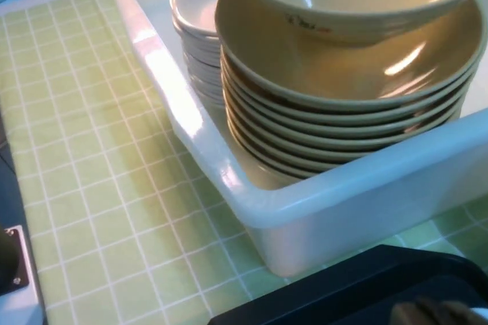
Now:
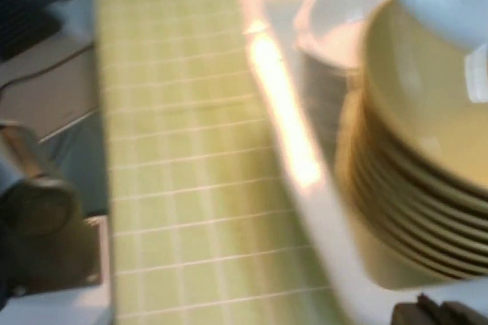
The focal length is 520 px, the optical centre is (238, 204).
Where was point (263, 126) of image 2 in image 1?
[162, 113]
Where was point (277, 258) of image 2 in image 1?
[192, 220]
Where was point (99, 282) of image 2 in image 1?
[25, 283]
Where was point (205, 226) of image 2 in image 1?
[121, 209]
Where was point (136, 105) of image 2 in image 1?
[36, 119]
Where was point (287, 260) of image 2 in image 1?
[201, 220]
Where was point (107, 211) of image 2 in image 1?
[23, 219]
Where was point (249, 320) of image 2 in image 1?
[174, 279]
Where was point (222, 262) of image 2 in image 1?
[141, 236]
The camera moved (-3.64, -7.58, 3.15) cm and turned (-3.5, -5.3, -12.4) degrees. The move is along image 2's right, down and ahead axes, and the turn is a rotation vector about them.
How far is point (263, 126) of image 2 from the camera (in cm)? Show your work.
Match in image 1: (162, 113)
Lens distortion: small
With the camera's turn undone = (162, 113) rotated by (3.5, 5.3, 12.4) degrees = (234, 72)
Shift in y = 72 − 126 = -54 px
Pixels from centre = 72 − 204 = -132 px
Depth = (focal length × move down − pixels from centre × move ahead) / shift = (520 × (-7.58) − (-132) × 3.15) / (-54) = (-3941.6 − (-415.8)) / (-54) = -3525.8 / (-54) = 65.3 cm
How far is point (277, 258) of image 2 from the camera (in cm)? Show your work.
Match in image 1: (192, 220)
Lens distortion: small
With the camera's turn undone = (192, 220) rotated by (3.5, 5.3, 12.4) degrees = (241, 183)
Shift in y = 183 − 258 = -75 px
Pixels from centre = 183 − 204 = -21 px
Depth = (focal length × move down − pixels from centre × move ahead) / shift = (520 × (-7.58) − (-21) × 3.15) / (-75) = (-3941.6 − (-66.15)) / (-75) = -3875.45 / (-75) = 51.7 cm
